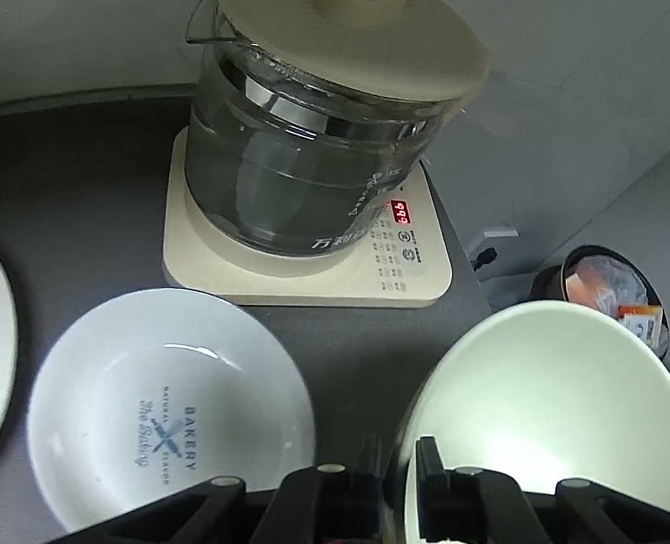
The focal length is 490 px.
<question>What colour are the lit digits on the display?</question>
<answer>Red</answer>
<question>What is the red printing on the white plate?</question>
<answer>The printing on the plate is blue, not red, and it includes the word "BAKERY".</answer>
<question>Judge whether the dark grey table at 99,156 lies more than 10 inches away from the camera. (yes/no)</question>
<answer>Yes.</answer>
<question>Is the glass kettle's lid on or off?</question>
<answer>On</answer>
<question>Estimate how far from the lens the spot at pixel 526,384 is.</question>
<answer>Approx. 7.4 inches.</answer>
<question>Find the depth of the bakery plate at 164,405.</question>
<answer>Approx. 11.1 inches.</answer>
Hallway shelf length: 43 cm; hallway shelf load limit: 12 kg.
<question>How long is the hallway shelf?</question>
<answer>The hallway shelf is 43 cm long.</answer>
<question>Report the point-to-point distance between the dark grey table at 99,156 and the bakery plate at 164,405.</question>
<answer>Approx. 8.5 inches.</answer>
